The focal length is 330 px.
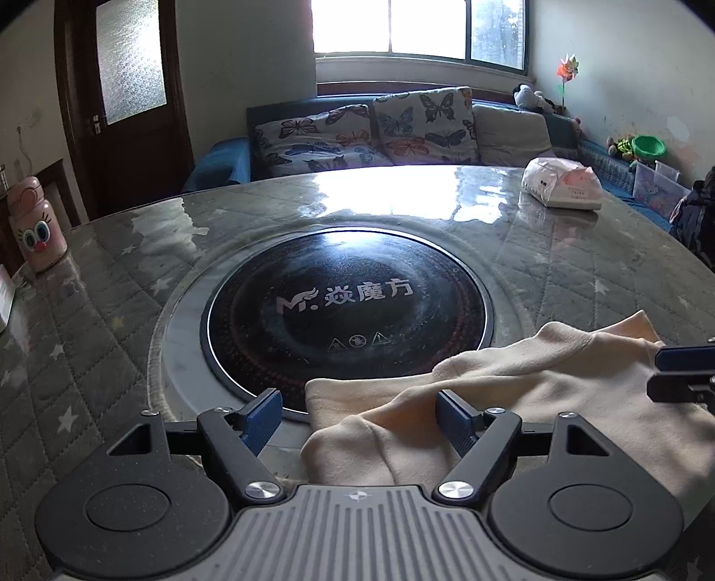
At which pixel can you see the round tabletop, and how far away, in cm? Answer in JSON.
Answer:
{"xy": [112, 286], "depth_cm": 29.1}

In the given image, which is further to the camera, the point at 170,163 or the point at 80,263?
the point at 170,163

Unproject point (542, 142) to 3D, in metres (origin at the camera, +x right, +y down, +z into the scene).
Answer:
(1.193, -1.123, 1.712)

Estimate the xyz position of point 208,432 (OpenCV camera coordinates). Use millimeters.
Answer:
(-42, 33, 82)

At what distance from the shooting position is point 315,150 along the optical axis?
1.48 m

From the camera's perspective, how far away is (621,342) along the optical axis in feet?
0.59

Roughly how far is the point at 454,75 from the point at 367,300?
2779 millimetres

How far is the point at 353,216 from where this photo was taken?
0.38m

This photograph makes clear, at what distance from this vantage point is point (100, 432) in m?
0.16

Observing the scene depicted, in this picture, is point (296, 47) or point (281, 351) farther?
point (296, 47)

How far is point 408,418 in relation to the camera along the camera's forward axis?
0.15 metres

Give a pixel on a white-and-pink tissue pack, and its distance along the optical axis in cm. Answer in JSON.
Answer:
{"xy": [563, 183], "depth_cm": 39.4}

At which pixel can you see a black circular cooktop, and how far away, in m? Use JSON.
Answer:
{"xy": [349, 309], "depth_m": 0.258}

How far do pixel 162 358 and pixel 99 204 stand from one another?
230.3 cm

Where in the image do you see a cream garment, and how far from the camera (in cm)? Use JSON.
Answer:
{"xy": [536, 402], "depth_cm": 15.7}

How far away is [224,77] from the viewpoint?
4.541 feet

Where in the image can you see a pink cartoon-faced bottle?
(36, 228)

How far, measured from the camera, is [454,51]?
6.843ft

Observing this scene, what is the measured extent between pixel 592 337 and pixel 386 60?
8.623 ft

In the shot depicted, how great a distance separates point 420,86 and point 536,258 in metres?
2.30

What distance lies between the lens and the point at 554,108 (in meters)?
1.79

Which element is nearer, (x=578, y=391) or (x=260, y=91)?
(x=578, y=391)
